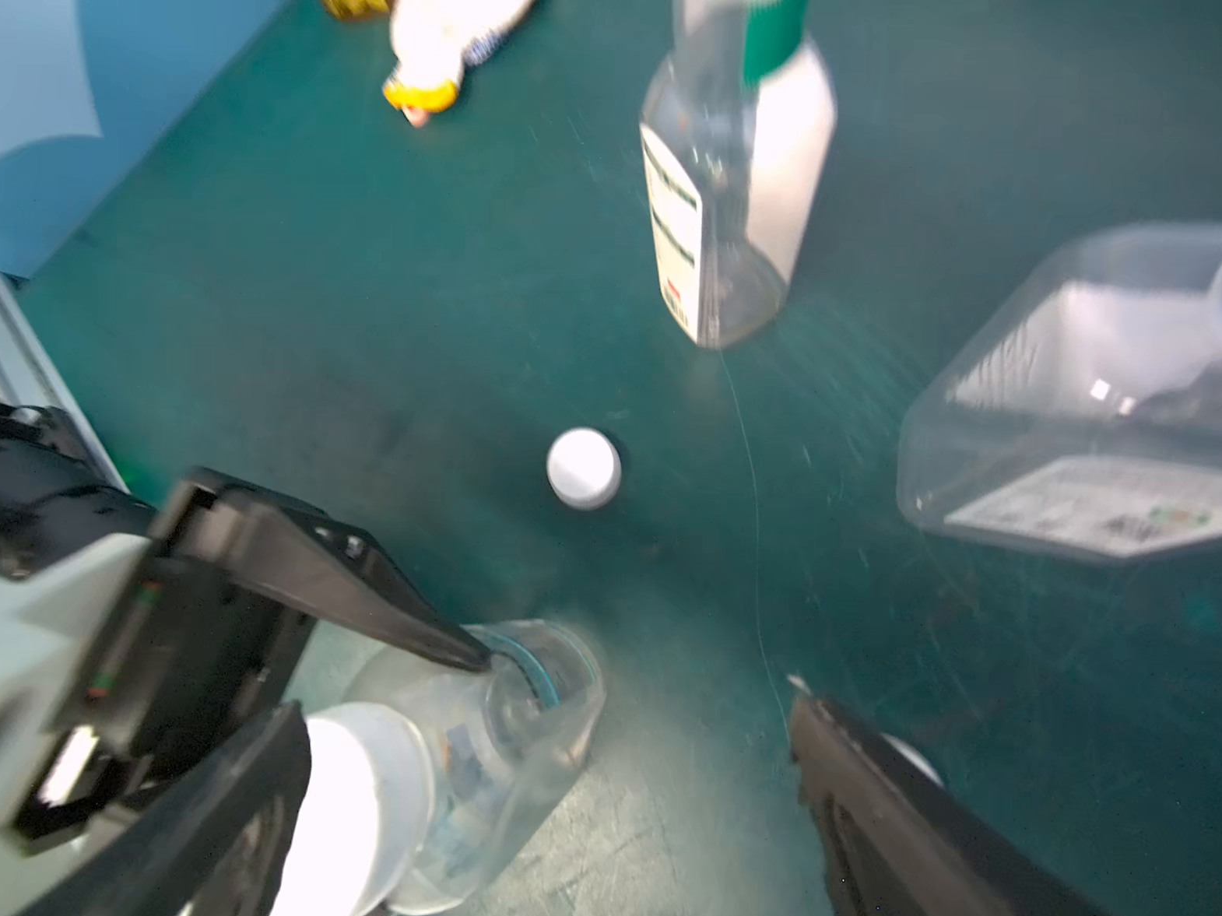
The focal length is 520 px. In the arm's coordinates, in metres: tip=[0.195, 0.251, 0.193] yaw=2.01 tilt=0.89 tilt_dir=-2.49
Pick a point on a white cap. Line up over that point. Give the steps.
White cap: at (584, 468)
Going straight down, the gripper lands at: (638, 698)
Error right in the picture ~ -0.021 m
Error up in the picture ~ 0.110 m
Picture right, in the arm's axes = (cos(yaw), sin(yaw)) = (cos(2.01), sin(2.01)) = (-0.425, 0.905)
Picture up, in the arm's axes = (-sin(yaw), cos(yaw)) = (-0.905, -0.425)
Move = error right * picture right + error up * picture up = -0.021 * (-0.425, 0.905) + 0.110 * (-0.905, -0.425) = (-0.091, -0.066) m
Goal = tip + move = (0.195, 0.251) + (-0.091, -0.066) = (0.104, 0.185) m
Length of the move = sqrt((-0.091)**2 + (-0.066)**2) = 0.112 m
Already lined up (within 0.02 m)? 0.112 >= 0.02, so no
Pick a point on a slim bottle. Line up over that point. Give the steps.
Slim bottle: at (739, 105)
Going straight down, the gripper lands at: (638, 698)
Error right in the picture ~ 0.060 m
Error up in the picture ~ 0.183 m
Picture right, in the arm's axes = (cos(yaw), sin(yaw)) = (cos(2.01), sin(2.01)) = (-0.425, 0.905)
Picture up, in the arm's axes = (-sin(yaw), cos(yaw)) = (-0.905, -0.425)
Move = error right * picture right + error up * picture up = 0.060 * (-0.425, 0.905) + 0.183 * (-0.905, -0.425) = (-0.191, -0.023) m
Goal = tip + move = (0.195, 0.251) + (-0.191, -0.023) = (0.004, 0.228) m
Length of the move = sqrt((-0.191)**2 + (-0.023)**2) = 0.192 m
Already lined up (within 0.02 m)? 0.192 >= 0.02, so no
